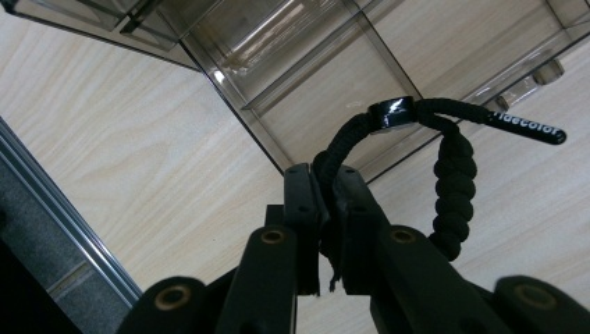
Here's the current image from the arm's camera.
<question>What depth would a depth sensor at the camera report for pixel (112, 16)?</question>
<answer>That's 9.5 centimetres.</answer>
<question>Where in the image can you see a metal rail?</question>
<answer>(61, 215)</answer>
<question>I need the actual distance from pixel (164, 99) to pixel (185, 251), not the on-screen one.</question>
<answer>approx 9.6 centimetres</answer>
